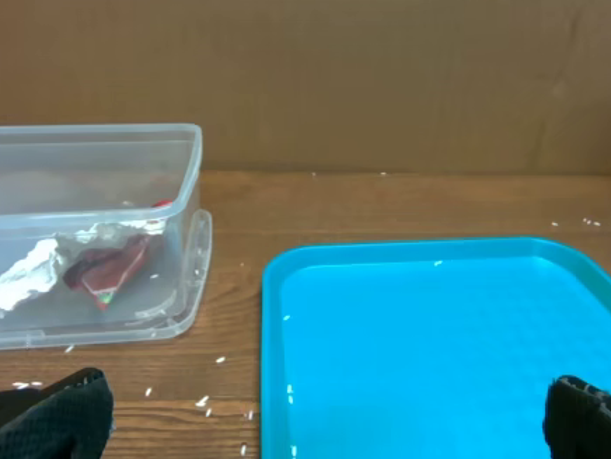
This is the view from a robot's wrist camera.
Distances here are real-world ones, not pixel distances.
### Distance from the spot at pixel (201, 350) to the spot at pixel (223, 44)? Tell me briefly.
Somewhere around 0.368 m.

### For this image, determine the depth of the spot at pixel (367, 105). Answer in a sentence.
The spot at pixel (367, 105) sits about 0.576 m away.

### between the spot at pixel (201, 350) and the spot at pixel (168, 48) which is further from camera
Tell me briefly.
Looks like the spot at pixel (168, 48).

